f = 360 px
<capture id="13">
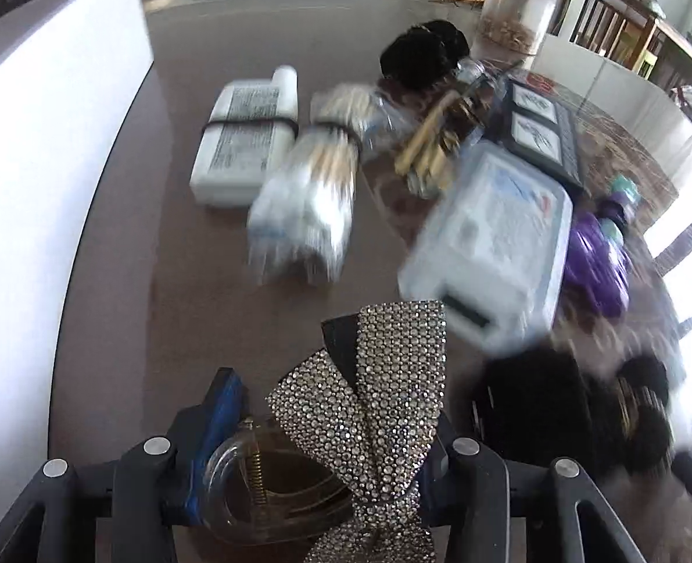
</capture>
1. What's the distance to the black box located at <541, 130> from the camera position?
19.1 cm
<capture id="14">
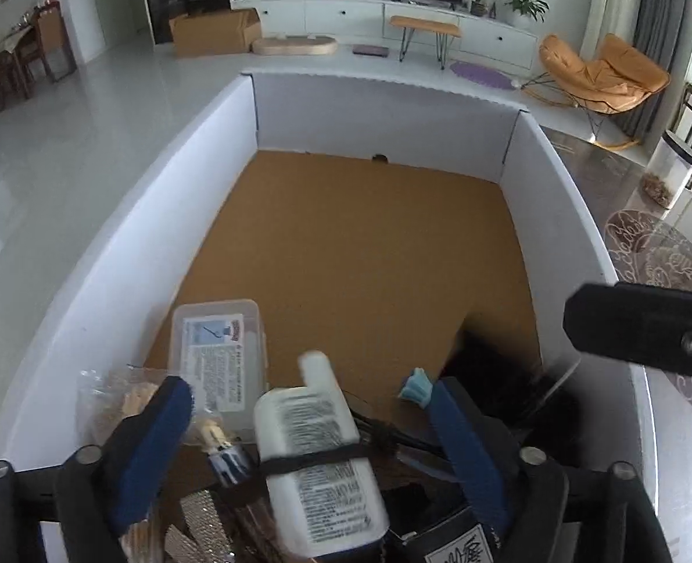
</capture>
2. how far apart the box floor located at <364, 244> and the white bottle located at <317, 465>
19.2 cm
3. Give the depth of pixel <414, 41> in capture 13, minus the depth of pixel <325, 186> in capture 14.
-12.4 cm
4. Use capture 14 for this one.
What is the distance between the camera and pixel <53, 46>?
211.7 cm
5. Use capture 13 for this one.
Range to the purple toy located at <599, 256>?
16.4 cm
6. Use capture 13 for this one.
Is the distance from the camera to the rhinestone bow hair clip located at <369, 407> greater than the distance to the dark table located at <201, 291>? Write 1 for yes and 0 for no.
0
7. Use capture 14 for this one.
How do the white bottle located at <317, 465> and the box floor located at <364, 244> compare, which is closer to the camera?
the white bottle
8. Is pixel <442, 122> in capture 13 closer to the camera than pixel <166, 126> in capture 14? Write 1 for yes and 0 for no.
1
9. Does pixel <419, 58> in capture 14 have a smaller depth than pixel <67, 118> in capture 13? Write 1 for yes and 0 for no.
0
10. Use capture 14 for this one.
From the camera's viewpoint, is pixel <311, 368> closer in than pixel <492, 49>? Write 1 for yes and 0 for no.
1
